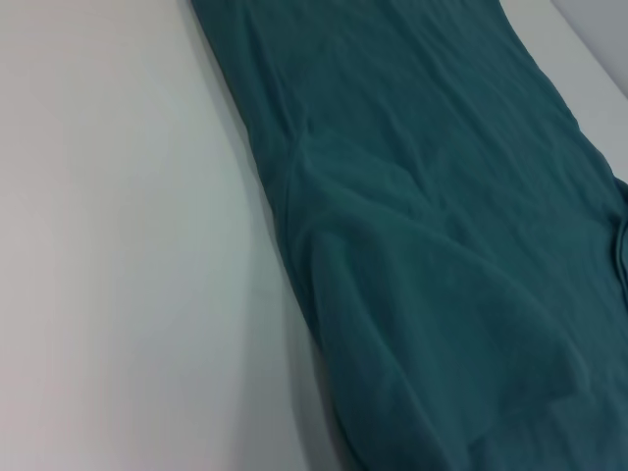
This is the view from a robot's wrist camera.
Q1. Along the viewing direction, how far away is the point at 263,91?
A. 523 millimetres
B. 202 millimetres
C. 126 millimetres
D. 325 millimetres
A1. D. 325 millimetres

Q2. Does the camera see the point at 325,349 from a shorter distance than the point at 199,113?
A. No
B. Yes
A2. B. Yes

Q3. The point at 354,181 is how far from the camera?
A. 153 millimetres
B. 675 millimetres
C. 1421 millimetres
D. 321 millimetres
A3. D. 321 millimetres

Q4. Of the two, the point at 569,41 and the point at 518,37, which one is farther back?
A. the point at 569,41
B. the point at 518,37
A4. A. the point at 569,41

